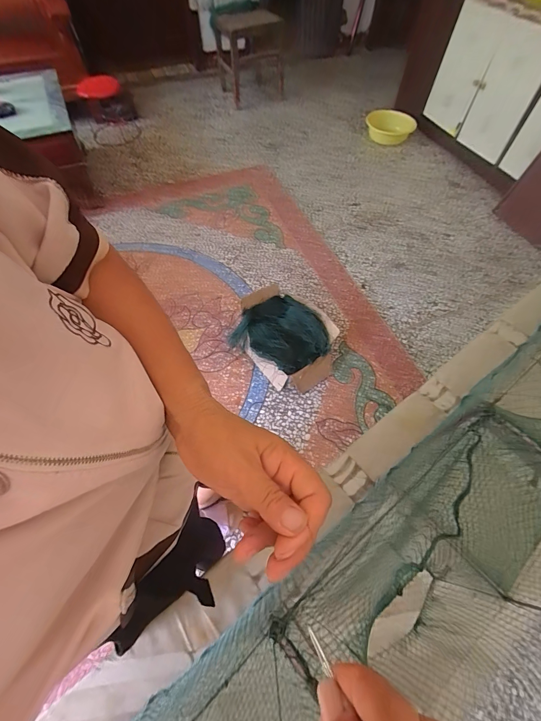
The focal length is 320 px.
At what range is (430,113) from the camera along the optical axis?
2.170m

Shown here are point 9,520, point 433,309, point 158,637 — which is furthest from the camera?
point 433,309

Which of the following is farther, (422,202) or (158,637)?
(422,202)

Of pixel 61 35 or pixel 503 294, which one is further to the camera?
pixel 61 35

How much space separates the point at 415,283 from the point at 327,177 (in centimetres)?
94.1

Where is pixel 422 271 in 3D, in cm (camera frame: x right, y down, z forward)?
(79.3, -46.2, 165.3)

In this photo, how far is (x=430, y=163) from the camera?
2.121 meters

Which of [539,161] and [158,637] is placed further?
[539,161]

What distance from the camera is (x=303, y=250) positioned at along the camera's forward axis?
66.09 inches

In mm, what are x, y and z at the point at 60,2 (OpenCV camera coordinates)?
(-1119, -1907, 1687)

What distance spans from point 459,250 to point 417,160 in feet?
2.687

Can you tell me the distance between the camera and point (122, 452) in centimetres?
20.0

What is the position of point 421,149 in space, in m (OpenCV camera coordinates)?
(1.031, -1.447, 2.168)

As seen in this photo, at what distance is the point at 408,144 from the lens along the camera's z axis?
219.4 centimetres

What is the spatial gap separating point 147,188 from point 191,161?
0.355 meters

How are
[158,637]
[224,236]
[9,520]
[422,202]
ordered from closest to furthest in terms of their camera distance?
[9,520]
[158,637]
[224,236]
[422,202]

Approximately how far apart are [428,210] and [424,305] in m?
0.762

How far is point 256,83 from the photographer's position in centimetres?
225.3

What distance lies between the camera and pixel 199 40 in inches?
80.99

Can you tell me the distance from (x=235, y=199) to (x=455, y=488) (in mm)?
1908

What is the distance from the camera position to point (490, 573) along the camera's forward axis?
42.6 centimetres

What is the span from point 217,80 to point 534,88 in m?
1.947

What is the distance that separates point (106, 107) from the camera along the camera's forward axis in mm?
1947
